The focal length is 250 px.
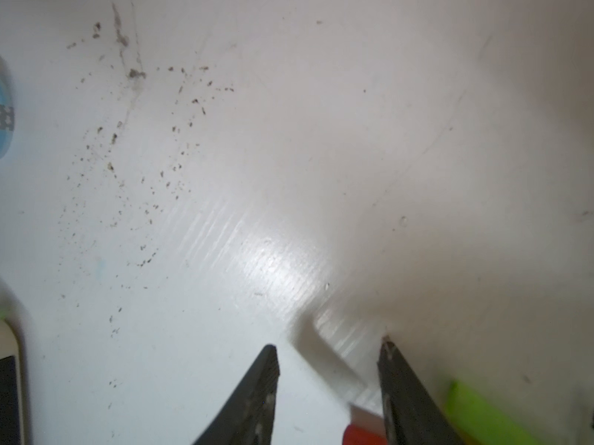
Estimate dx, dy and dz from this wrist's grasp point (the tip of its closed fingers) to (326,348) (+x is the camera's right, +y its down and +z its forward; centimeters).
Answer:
(0.1, 0.1, 0.9)

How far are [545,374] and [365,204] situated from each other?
80mm

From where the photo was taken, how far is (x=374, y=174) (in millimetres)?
88

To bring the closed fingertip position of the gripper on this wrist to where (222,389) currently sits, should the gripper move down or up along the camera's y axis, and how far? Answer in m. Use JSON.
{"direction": "down", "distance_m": 0.026}

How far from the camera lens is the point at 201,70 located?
0.371 feet

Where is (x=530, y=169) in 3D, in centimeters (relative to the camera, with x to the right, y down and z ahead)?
(7.5, -1.6, 7.0)

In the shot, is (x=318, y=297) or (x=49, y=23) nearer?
(x=318, y=297)

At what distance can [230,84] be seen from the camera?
0.354 ft

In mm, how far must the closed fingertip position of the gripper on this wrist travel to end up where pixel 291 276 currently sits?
32

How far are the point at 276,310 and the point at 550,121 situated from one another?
0.383ft

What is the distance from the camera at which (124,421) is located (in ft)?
0.504

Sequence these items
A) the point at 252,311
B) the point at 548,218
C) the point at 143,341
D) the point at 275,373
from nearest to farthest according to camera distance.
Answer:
the point at 548,218, the point at 275,373, the point at 252,311, the point at 143,341

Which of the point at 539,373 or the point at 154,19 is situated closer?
the point at 539,373

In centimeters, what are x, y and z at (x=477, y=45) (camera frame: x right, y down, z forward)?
(5.9, -5.4, 7.2)

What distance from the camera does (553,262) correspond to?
70 mm

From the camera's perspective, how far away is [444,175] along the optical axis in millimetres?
80

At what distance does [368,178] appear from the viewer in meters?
0.089

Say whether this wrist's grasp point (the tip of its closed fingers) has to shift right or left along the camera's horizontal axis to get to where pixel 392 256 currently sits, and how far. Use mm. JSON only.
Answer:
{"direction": "right", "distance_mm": 24}

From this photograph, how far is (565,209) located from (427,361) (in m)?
0.067

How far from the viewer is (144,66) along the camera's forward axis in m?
0.125

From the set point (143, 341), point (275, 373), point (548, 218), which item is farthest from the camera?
point (143, 341)

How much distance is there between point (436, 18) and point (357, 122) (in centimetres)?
4.0

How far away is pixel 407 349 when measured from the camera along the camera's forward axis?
91 mm

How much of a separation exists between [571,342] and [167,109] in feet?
0.583

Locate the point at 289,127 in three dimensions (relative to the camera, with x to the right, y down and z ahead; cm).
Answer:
(-0.2, -3.5, 9.9)

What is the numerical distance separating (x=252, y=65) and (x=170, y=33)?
0.148 feet
